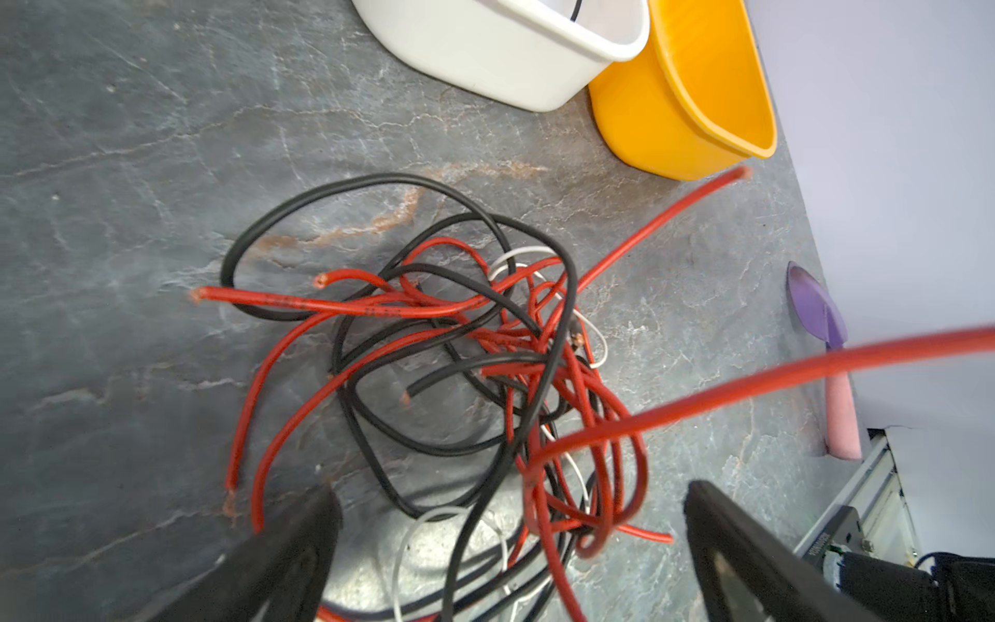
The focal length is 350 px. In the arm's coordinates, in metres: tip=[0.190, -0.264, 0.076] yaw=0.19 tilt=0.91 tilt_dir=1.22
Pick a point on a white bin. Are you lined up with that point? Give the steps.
White bin: at (513, 50)
Spot straight below the gripper: (414, 475)
Error right in the picture ≈ 0.019 m
Error up in the picture ≈ 0.178 m
Picture right, in the arm's axes = (cos(yaw), sin(yaw)) = (cos(0.19), sin(0.19)) = (0.982, 0.189)
Picture up, in the arm's axes = (-sin(yaw), cos(yaw)) = (-0.189, 0.982)
Move = error right × picture right + error up × picture up = 0.019 × (0.982, 0.189) + 0.178 × (-0.189, 0.982) = (-0.015, 0.178) m
Goal = tip + move = (0.190, -0.264) + (-0.015, 0.178) = (0.175, -0.086) m
Distance to move = √((-0.015)² + 0.178²) = 0.179 m
Lined up (within 0.02 m)? 0.179 ≥ 0.02, so no
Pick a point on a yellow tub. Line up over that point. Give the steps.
Yellow tub: at (682, 104)
Spot straight below the gripper: (414, 475)
Error right in the picture ≈ 0.124 m
Error up in the picture ≈ 0.186 m
Picture right, in the arm's axes = (cos(yaw), sin(yaw)) = (cos(0.19), sin(0.19)) = (0.982, 0.189)
Picture up, in the arm's axes = (-sin(yaw), cos(yaw)) = (-0.189, 0.982)
Move = error right × picture right + error up × picture up = 0.124 × (0.982, 0.189) + 0.186 × (-0.189, 0.982) = (0.087, 0.206) m
Goal = tip + move = (0.190, -0.264) + (0.087, 0.206) = (0.277, -0.058) m
Distance to move = √(0.087² + 0.206²) = 0.224 m
Lined up before the move (within 0.02 m)? 0.224 ≥ 0.02, so no
